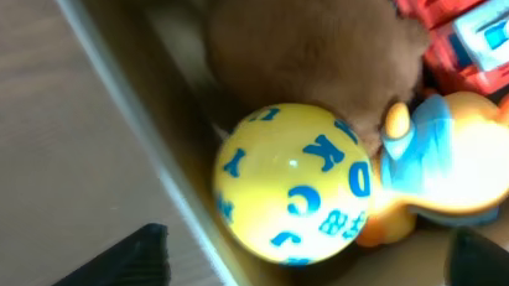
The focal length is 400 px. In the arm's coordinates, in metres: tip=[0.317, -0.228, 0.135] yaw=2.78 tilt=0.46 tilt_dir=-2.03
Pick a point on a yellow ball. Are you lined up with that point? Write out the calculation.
Yellow ball: pixel (292, 185)
Where the gripper would land: (293, 202)
Offset right in the image ≈ 0.000 m
Offset up in the image ≈ 0.006 m
Image right, in the arm's axes = (cos(yaw), sin(yaw)) = (cos(2.78), sin(2.78)) = (-0.935, 0.354)
Image up, in the arm's axes = (-sin(yaw), cos(yaw)) = (-0.354, -0.935)
Move = offset right × image right + offset up × image up = 0.000 × (-0.935, 0.354) + 0.006 × (-0.354, -0.935) = (-0.002, -0.006) m
Goal = tip + move = (0.317, -0.228) + (-0.002, -0.006) = (0.315, -0.234) m
Length of the move = √((-0.002)² + (-0.006)²) = 0.006 m
Lined up (within 0.02 m)? 0.006 < 0.02, so yes
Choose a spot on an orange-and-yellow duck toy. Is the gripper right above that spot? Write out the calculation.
Orange-and-yellow duck toy: pixel (460, 160)
Where the gripper would land: (293, 202)
Offset right in the image ≈ 0.068 m
Offset up in the image ≈ 0.013 m
Image right, in the arm's axes = (cos(yaw), sin(yaw)) = (cos(2.78), sin(2.78)) = (-0.935, 0.354)
Image up, in the arm's axes = (-sin(yaw), cos(yaw)) = (-0.354, -0.935)
Move = offset right × image right + offset up × image up = 0.068 × (-0.935, 0.354) + 0.013 × (-0.354, -0.935) = (-0.068, 0.012) m
Goal = tip + move = (0.317, -0.228) + (-0.068, 0.012) = (0.249, -0.216) m
Length of the move = √((-0.068)² + 0.012²) = 0.069 m
Lined up (within 0.02 m)? 0.069 ≥ 0.02, so no
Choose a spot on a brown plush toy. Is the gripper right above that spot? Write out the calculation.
Brown plush toy: pixel (311, 35)
Where the gripper would land: (293, 202)
Offset right in the image ≈ 0.007 m
Offset up in the image ≈ 0.060 m
Image right, in the arm's axes = (cos(yaw), sin(yaw)) = (cos(2.78), sin(2.78)) = (-0.935, 0.354)
Image up, in the arm's axes = (-sin(yaw), cos(yaw)) = (-0.354, -0.935)
Move = offset right × image right + offset up × image up = 0.007 × (-0.935, 0.354) + 0.060 × (-0.354, -0.935) = (-0.028, -0.054) m
Goal = tip + move = (0.317, -0.228) + (-0.028, -0.054) = (0.289, -0.282) m
Length of the move = √((-0.028)² + (-0.054)²) = 0.061 m
Lined up (within 0.02 m)? 0.061 ≥ 0.02, so no
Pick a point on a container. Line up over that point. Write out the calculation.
Container: pixel (102, 56)
Where the gripper would land: (293, 202)
Offset right in the image ≈ -0.066 m
Offset up in the image ≈ 0.049 m
Image right, in the arm's axes = (cos(yaw), sin(yaw)) = (cos(2.78), sin(2.78)) = (-0.935, 0.354)
Image up, in the arm's axes = (-sin(yaw), cos(yaw)) = (-0.354, -0.935)
Move = offset right × image right + offset up × image up = -0.066 × (-0.935, 0.354) + 0.049 × (-0.354, -0.935) = (0.044, -0.069) m
Goal = tip + move = (0.317, -0.228) + (0.044, -0.069) = (0.361, -0.297) m
Length of the move = √(0.044² + (-0.069)²) = 0.082 m
Lined up to begin with (within 0.02 m)? 0.082 ≥ 0.02, so no
